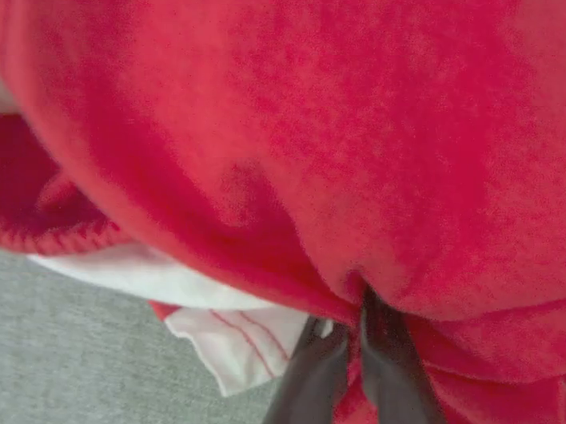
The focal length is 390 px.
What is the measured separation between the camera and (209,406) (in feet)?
0.413

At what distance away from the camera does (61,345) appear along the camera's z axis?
0.137m

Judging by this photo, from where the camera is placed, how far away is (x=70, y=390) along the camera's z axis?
0.445ft

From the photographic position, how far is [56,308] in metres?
0.137

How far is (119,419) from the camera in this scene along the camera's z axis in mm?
132

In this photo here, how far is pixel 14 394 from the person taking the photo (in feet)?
0.460

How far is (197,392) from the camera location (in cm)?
12.7

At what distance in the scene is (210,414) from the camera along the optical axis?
126 millimetres

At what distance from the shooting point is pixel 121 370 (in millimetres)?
132
